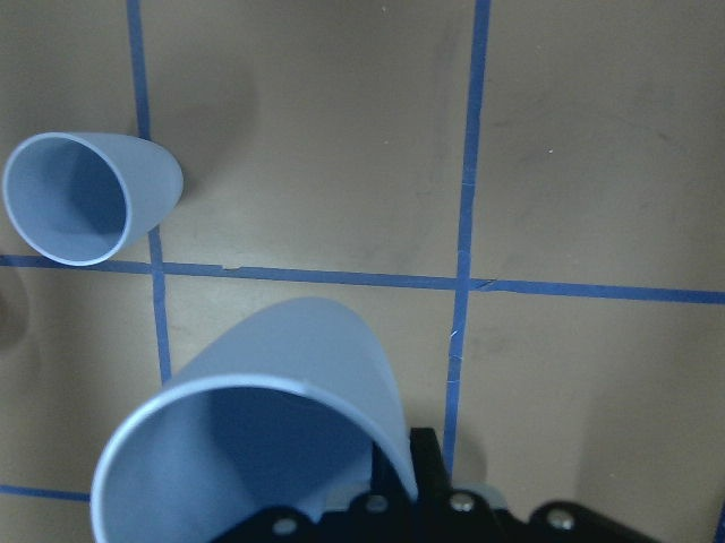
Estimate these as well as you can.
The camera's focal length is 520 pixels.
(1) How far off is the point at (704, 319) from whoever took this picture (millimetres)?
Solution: 393
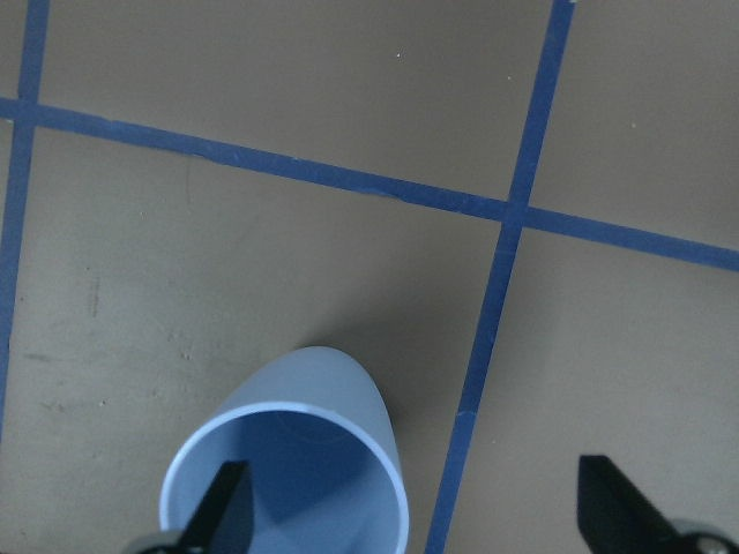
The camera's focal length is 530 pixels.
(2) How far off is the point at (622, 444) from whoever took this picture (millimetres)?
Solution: 270
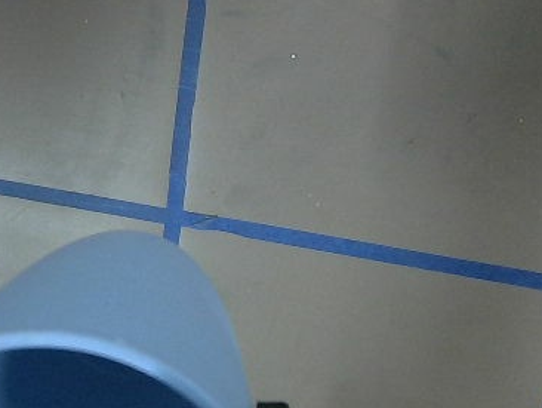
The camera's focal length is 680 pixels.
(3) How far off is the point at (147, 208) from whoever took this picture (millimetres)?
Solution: 400
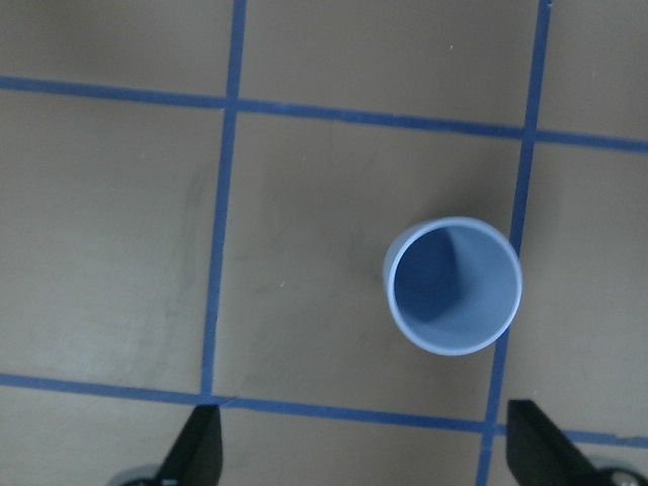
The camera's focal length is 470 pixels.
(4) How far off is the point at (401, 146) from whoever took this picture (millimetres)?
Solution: 370
